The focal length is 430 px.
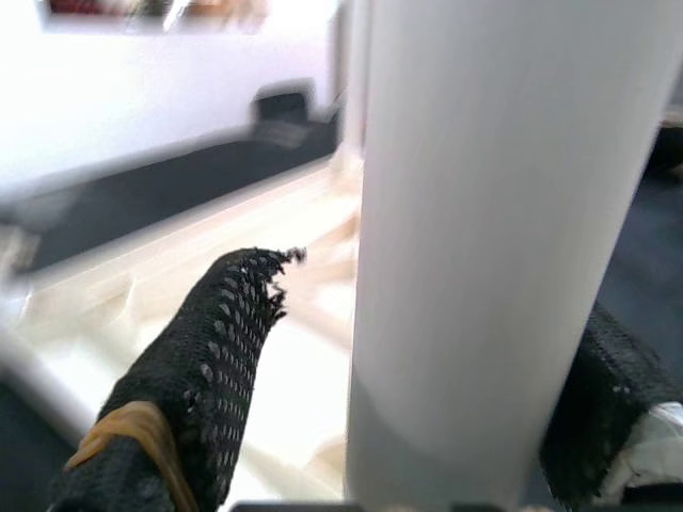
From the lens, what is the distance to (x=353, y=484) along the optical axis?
81 mm

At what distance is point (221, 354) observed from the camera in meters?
0.07

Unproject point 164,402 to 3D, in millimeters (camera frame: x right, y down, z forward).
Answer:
(-23, 20, 57)

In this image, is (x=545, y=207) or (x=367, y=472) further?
(x=367, y=472)

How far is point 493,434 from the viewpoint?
6.3 centimetres

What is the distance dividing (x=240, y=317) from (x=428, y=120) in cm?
4.4

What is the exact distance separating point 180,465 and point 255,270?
0.04 metres

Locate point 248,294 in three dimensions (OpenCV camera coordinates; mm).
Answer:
(-17, 8, 79)

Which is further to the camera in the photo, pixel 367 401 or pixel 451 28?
pixel 367 401

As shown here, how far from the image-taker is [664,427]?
5.4cm

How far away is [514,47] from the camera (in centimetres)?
4.9

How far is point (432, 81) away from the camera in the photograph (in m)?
0.05

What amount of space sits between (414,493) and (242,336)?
0.124 ft

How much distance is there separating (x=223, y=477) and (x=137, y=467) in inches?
0.51

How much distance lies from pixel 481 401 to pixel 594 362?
18 mm

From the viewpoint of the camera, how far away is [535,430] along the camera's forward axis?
0.07 metres

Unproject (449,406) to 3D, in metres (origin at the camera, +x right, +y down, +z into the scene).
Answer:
(0.015, 0.022, 0.062)

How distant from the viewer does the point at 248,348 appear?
0.07 meters

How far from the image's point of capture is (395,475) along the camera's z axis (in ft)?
0.23

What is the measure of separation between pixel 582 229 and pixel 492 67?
0.02 m

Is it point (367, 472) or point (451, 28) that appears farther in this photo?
point (367, 472)
